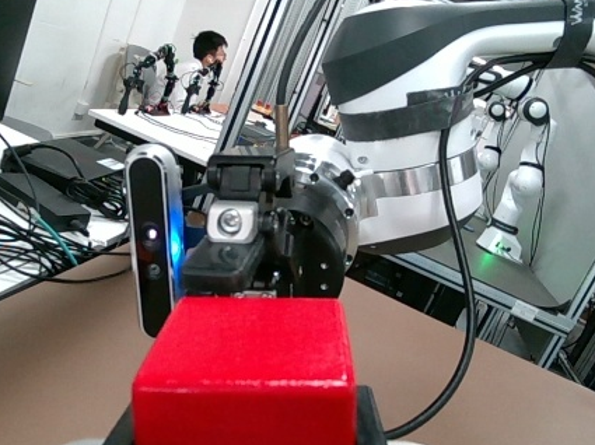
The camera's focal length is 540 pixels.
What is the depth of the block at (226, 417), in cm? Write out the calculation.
Physical size ≈ 4.7 cm
Edges: (132, 417), (356, 417)
Size in pixels = 356 - 132 = 224 px
Depth = focal length · physical size / size in pixels = 540 · 4.7 / 224 = 11.3 cm
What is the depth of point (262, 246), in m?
0.246
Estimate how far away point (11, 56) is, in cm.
105.3
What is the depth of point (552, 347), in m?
2.013
